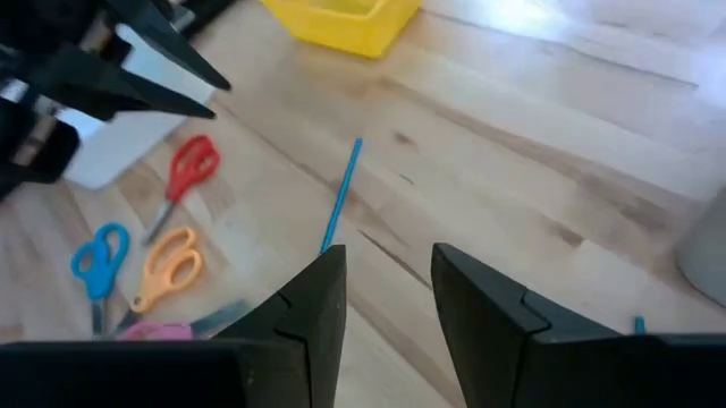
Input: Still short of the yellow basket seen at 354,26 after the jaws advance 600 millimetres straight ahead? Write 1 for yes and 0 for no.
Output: 0
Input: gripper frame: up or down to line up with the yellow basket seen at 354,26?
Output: up
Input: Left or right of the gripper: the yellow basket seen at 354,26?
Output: left
